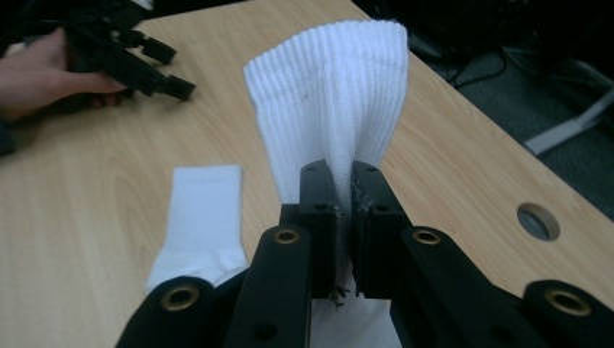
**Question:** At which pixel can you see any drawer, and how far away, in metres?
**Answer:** not in this picture

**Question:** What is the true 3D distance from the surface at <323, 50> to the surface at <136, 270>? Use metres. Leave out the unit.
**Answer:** 0.264

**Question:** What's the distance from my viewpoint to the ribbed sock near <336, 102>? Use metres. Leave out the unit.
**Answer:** 0.108

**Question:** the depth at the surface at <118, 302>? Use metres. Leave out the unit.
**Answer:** 0.265

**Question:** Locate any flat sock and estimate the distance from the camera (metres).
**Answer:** <203, 218>, 0.314 metres

